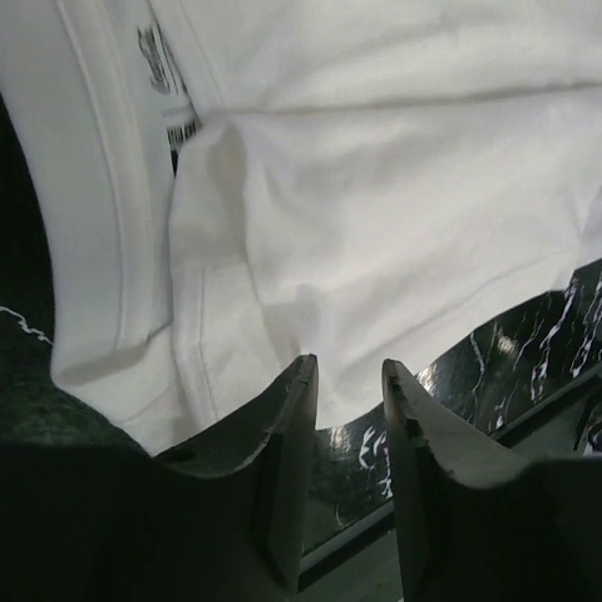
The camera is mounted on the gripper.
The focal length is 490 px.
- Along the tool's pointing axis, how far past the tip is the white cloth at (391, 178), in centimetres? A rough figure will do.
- 8 centimetres
